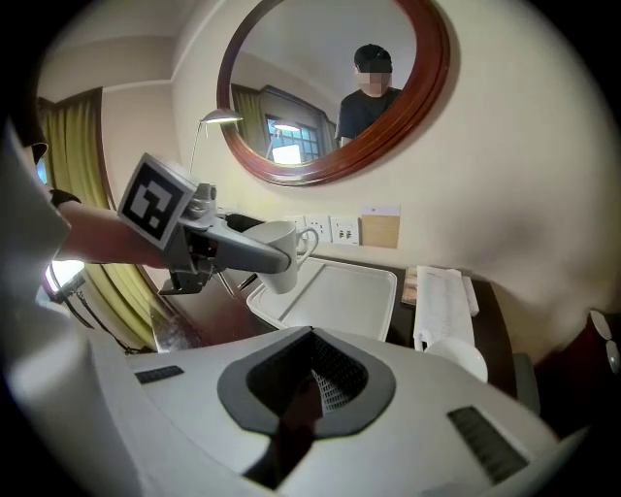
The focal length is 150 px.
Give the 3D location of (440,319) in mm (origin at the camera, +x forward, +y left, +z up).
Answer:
(206, -236, -127)

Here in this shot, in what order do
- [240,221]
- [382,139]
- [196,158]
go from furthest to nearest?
1. [196,158]
2. [382,139]
3. [240,221]

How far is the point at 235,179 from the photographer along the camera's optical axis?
0.589 metres

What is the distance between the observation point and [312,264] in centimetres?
44.0

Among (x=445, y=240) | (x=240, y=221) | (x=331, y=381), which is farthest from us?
(x=445, y=240)

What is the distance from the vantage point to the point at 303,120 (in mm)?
317

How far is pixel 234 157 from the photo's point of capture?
1.738ft

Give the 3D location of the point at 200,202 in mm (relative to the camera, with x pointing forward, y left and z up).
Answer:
(125, 117, 52)

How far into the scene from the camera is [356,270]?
15.08 inches

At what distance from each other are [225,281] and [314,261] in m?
0.327

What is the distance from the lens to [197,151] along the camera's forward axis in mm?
665

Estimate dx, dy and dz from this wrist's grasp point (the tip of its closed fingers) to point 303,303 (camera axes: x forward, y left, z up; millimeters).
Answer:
(218, 16, -66)

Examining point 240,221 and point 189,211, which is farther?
point 240,221

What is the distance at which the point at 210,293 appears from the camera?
0.420 meters

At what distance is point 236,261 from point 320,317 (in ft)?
0.711

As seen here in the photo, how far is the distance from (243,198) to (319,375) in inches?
28.31

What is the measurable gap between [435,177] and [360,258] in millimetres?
303

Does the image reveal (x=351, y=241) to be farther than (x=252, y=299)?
Yes

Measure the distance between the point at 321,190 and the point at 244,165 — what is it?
1.120 feet

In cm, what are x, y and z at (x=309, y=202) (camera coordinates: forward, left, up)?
(45.4, 1.3, 15.9)

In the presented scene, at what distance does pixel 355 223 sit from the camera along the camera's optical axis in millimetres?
400

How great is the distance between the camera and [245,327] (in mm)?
295

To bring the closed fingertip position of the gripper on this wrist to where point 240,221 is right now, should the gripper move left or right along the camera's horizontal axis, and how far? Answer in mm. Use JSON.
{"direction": "left", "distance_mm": 108}

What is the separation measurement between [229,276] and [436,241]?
2.174 ft

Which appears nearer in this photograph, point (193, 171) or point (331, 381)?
point (331, 381)

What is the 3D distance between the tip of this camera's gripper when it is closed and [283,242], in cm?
9.1

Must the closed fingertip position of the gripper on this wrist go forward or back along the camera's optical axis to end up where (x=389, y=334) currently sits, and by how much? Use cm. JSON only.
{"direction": "forward", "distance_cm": 12.2}
